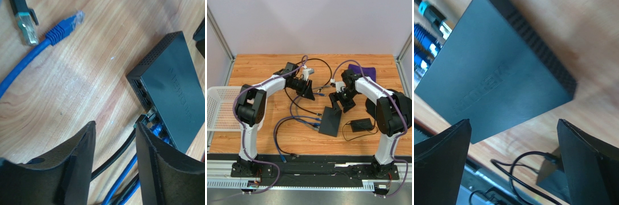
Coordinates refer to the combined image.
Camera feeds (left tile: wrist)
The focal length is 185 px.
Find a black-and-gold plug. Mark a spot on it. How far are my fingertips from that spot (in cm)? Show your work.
Where the fingertips would meet: pixel (115, 127), depth ≈ 14.9 cm
Black-and-gold plug: pixel (27, 30), depth ≈ 14.5 cm
Forward = object depth - fingertip depth = 14.5 - 14.9 = -0.4 cm
Right of the fingertips ≈ -7.0 cm
Down from the fingertips ≈ -7.8 cm
Total distance = √(forward² + right² + down²) = √((-0.4)² + (-7.0)² + (-7.8)²) = 10.5 cm
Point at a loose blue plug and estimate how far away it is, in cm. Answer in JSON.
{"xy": [60, 30], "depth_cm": 15.7}
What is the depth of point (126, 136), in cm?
23.8
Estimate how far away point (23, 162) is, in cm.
16.4
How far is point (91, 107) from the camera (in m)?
0.20
